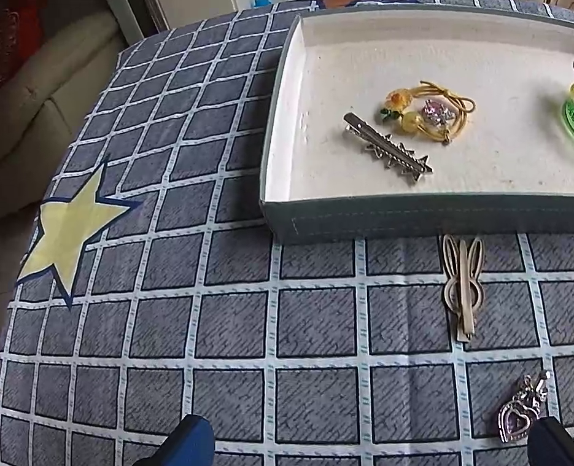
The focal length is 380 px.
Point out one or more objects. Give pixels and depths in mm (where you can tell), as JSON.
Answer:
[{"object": "tray", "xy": [489, 220], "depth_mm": 166}, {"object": "desk", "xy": [244, 357], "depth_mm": 173}, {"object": "cream sofa", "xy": [28, 124]}]

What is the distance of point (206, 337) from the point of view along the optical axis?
0.183m

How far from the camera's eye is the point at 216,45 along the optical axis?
0.362 m

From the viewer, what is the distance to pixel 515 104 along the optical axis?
221mm

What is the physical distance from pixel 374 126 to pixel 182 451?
0.209 m

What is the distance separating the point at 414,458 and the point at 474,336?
2.44 inches

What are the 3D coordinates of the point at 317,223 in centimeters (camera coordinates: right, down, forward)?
(1.4, -0.5, 17.9)

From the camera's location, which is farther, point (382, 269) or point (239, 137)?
point (239, 137)

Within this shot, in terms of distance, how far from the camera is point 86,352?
200mm

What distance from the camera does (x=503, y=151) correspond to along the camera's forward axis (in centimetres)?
19.9

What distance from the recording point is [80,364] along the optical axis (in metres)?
0.197

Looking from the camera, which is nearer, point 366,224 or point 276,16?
point 366,224

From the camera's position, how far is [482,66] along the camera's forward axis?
0.252 metres

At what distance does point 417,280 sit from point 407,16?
235 mm

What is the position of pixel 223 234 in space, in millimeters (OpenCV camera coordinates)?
(-37, 0, 216)

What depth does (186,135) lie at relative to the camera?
0.908 ft

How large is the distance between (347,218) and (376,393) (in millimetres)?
81

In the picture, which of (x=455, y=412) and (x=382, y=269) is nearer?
(x=455, y=412)
